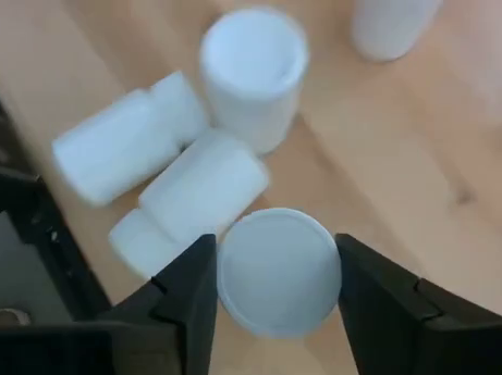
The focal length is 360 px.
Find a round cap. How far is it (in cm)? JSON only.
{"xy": [279, 265], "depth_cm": 9.8}
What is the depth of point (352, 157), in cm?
19.2
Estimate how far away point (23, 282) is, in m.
0.186
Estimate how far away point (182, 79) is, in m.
0.168
